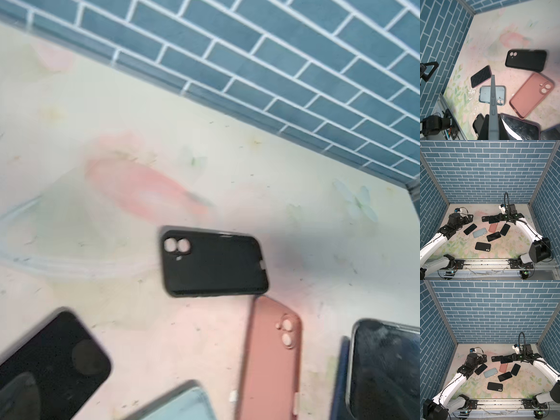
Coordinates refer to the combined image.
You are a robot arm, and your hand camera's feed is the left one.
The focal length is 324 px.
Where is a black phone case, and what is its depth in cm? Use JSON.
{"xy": [213, 264], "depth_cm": 40.8}
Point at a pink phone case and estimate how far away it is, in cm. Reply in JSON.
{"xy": [269, 366], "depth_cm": 38.6}
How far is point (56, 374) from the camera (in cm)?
27.7
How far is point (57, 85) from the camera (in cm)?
41.8
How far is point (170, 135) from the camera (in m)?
0.476
